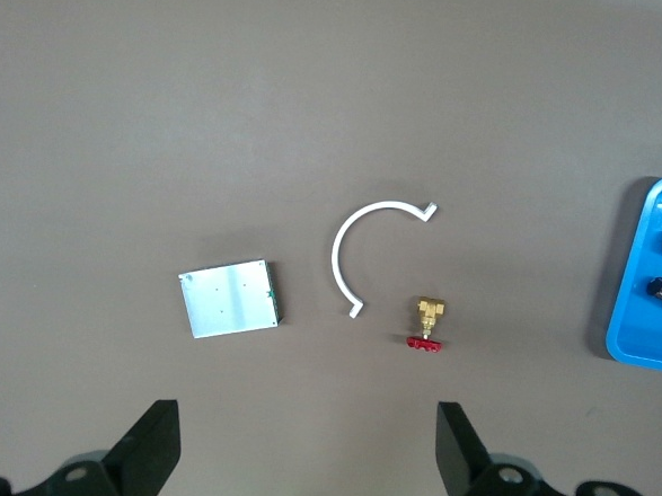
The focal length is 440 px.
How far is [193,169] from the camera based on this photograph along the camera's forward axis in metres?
0.648

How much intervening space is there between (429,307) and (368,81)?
327mm

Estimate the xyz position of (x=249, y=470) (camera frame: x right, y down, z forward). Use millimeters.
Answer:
(-133, 365, 703)

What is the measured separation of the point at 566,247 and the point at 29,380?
0.869 metres

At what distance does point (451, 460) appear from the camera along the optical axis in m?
0.129

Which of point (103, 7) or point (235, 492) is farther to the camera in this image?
point (235, 492)

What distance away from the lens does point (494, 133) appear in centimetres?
60.5

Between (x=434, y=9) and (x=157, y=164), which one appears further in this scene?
(x=157, y=164)

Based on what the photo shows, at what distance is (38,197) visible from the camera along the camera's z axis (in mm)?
674

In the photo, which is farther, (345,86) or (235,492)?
(235,492)

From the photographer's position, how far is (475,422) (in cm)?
65.9

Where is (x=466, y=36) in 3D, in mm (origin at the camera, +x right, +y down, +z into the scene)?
(183, -285, 592)

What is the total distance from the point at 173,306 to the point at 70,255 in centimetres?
18.0

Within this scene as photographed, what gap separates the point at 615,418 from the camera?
0.639 m

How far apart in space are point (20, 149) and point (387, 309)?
60.6 centimetres

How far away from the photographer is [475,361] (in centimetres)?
64.7

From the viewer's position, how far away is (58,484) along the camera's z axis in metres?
0.100

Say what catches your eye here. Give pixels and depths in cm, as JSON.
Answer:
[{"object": "grey metal box", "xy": [231, 298], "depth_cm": 62.9}, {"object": "red handle", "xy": [424, 345], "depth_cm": 61.2}, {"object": "tray", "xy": [647, 336], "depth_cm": 61.8}, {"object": "white curved strip", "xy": [336, 258], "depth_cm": 63.0}]
